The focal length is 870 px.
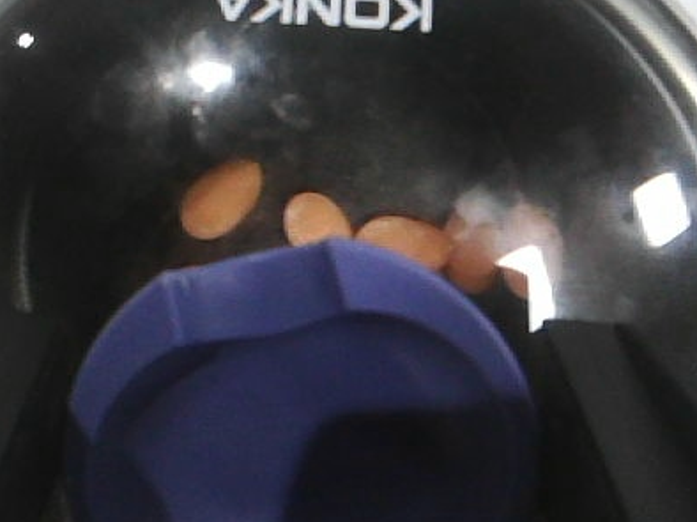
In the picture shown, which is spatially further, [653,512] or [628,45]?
[628,45]

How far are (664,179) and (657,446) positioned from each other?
89mm

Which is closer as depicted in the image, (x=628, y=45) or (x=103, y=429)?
(x=103, y=429)

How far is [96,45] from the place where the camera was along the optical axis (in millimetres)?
169

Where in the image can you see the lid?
[312, 133]

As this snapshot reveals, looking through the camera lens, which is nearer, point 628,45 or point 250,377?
point 250,377

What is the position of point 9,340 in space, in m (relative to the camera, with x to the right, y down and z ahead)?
(-0.037, 0.009, 0.095)

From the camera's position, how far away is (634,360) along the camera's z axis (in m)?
0.099

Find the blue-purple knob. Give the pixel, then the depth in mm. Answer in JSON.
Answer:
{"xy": [303, 452], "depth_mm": 92}

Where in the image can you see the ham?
[347, 229]

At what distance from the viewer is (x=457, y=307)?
9.0 centimetres

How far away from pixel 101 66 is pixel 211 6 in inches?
1.15

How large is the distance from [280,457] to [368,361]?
1.4 centimetres

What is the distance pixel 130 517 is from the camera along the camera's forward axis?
0.305 feet

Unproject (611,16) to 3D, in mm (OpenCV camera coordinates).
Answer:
(48, -45, 160)

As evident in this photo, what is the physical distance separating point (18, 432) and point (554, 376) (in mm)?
56

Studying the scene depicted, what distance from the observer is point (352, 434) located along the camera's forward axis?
9.2 cm

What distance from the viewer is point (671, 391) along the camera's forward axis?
0.297ft

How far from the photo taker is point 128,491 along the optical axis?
92mm

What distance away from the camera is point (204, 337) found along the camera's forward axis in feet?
0.288
